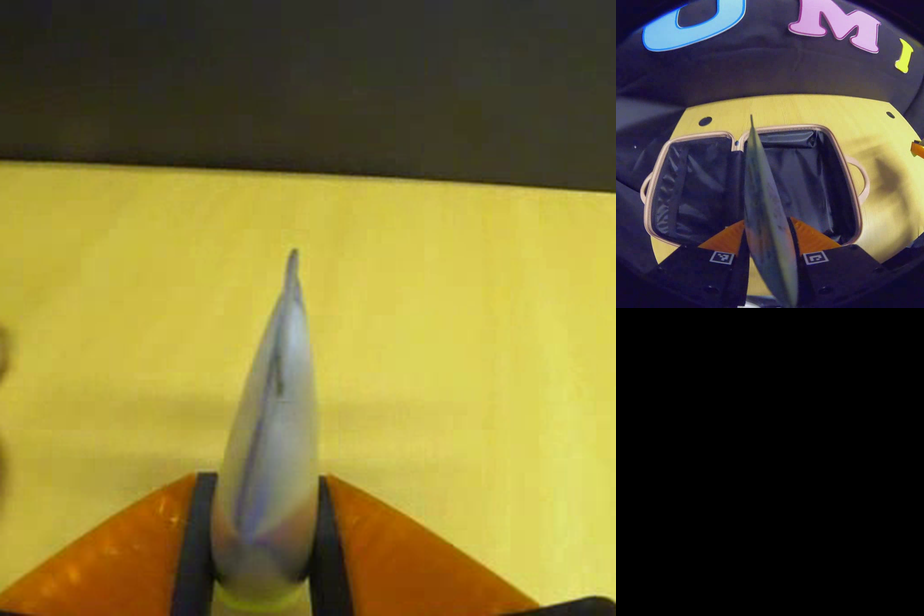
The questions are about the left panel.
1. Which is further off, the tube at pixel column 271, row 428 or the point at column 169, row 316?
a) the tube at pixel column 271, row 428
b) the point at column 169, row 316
b
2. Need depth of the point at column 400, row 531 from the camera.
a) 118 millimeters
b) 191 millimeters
a
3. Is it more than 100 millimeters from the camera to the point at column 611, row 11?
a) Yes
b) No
a
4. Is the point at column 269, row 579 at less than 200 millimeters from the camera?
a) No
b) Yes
b
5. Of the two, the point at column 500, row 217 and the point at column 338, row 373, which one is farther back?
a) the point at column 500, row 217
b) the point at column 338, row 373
a
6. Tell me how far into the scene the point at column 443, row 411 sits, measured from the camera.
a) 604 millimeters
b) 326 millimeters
b
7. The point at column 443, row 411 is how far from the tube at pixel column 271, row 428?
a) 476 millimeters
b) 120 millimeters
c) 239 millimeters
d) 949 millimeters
c
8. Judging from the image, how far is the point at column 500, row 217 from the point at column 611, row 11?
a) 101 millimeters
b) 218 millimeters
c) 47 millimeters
b
